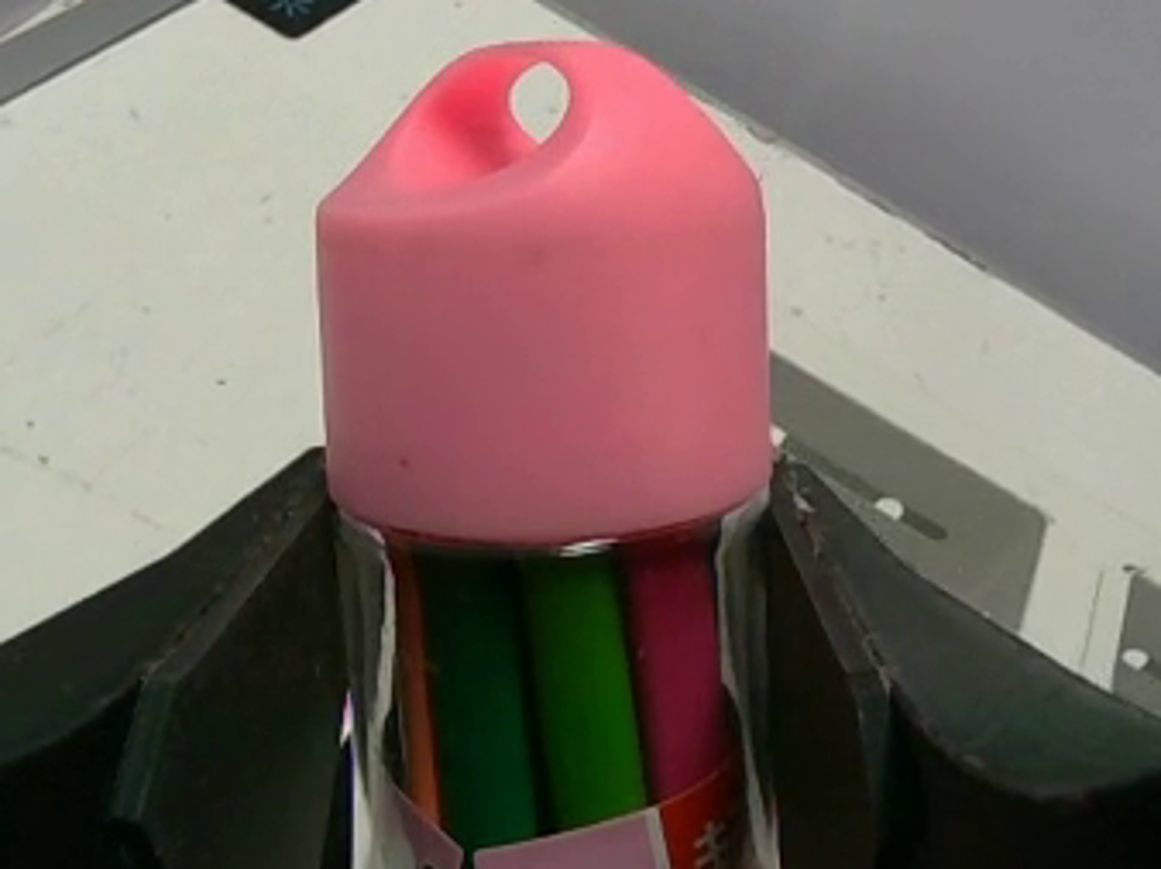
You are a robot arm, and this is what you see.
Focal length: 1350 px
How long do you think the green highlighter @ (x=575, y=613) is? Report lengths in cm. 2.3cm
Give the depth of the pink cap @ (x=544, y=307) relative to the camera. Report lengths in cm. 11.4cm
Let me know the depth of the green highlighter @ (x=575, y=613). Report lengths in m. 0.114m
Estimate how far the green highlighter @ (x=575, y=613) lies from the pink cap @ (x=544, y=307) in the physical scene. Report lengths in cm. 2.6cm
